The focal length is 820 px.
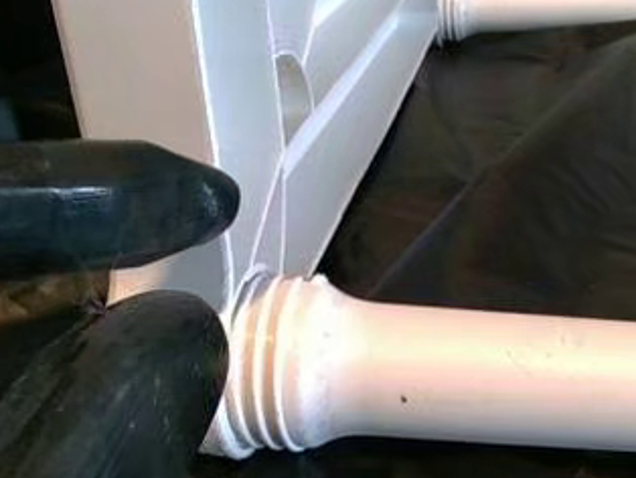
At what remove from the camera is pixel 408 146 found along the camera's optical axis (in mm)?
420

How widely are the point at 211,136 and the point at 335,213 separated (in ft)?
0.410

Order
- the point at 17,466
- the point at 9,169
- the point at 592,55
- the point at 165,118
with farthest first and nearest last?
1. the point at 592,55
2. the point at 165,118
3. the point at 9,169
4. the point at 17,466

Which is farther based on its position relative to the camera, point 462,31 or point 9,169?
point 462,31

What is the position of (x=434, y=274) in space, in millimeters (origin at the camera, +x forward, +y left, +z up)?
(301, -44, -13)

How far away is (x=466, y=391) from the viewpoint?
0.204 m

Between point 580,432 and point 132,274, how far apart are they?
0.118 meters

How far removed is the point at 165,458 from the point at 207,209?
4.33 inches

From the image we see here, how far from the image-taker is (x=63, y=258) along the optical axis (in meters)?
0.160

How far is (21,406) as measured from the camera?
0.234 ft

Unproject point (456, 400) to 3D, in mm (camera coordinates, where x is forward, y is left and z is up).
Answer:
(205, -35, -41)

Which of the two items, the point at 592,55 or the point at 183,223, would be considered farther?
the point at 592,55

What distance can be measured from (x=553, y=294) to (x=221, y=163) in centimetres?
13.6

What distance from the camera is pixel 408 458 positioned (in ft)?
0.710

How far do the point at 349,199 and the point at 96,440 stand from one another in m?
0.300

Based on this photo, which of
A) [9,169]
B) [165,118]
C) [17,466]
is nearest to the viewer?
[17,466]

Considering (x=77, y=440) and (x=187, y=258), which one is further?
(x=187, y=258)

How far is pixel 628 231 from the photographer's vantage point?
31.7 centimetres

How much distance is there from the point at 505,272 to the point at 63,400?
9.63 inches

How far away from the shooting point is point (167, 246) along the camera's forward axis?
0.181 meters

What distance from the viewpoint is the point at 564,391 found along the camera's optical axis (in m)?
0.199

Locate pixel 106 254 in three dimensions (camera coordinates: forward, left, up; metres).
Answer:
(0.167, 0.041, -0.003)

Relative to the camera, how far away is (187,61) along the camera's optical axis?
0.191 meters
